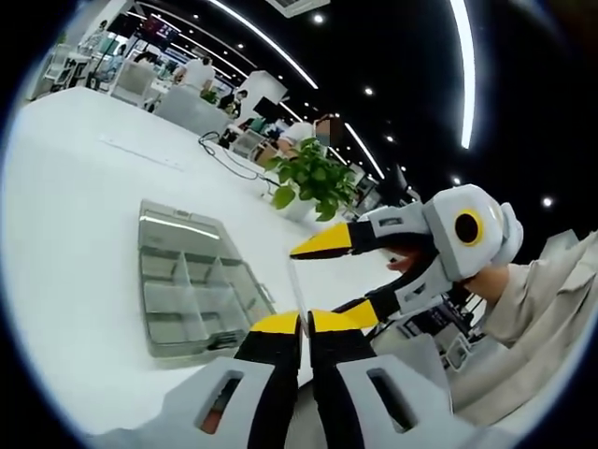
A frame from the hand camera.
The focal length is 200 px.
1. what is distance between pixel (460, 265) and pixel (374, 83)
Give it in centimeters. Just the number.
412.5
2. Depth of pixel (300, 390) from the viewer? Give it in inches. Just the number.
7.4
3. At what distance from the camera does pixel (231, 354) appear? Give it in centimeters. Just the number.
18.1
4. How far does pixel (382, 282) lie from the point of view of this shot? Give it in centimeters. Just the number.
90.6
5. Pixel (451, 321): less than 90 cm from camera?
No
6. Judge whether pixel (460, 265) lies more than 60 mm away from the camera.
Yes
